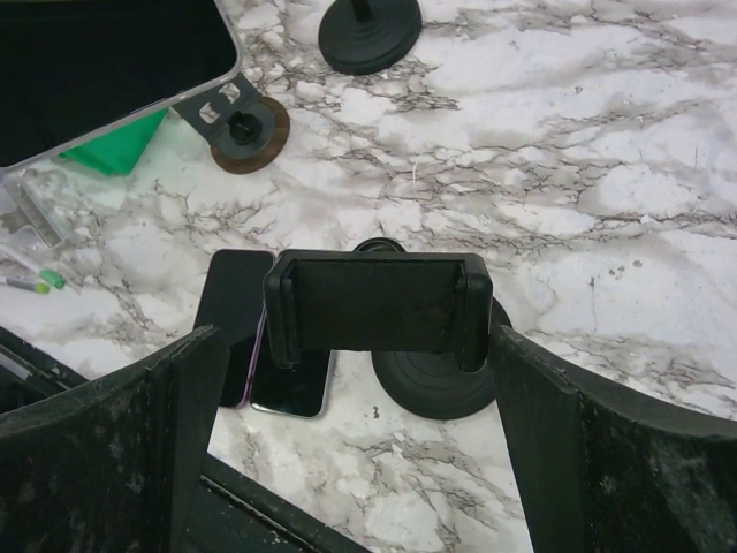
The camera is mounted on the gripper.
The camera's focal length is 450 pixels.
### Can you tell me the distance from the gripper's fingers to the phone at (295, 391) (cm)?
Estimated at 24.7 cm.

